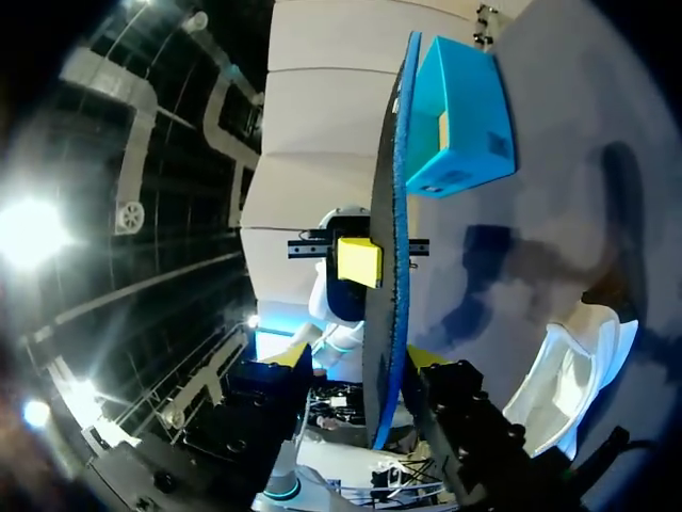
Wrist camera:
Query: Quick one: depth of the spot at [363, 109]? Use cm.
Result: It's roughly 155.6 cm from the lens.
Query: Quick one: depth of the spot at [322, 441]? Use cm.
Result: It's roughly 232.1 cm from the lens.
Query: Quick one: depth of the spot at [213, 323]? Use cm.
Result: It's roughly 433.0 cm from the lens.
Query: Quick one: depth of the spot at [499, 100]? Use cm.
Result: It's roughly 27.5 cm from the lens.
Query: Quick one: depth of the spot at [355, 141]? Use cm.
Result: It's roughly 170.9 cm from the lens.
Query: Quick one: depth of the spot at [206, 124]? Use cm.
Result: It's roughly 310.4 cm from the lens.
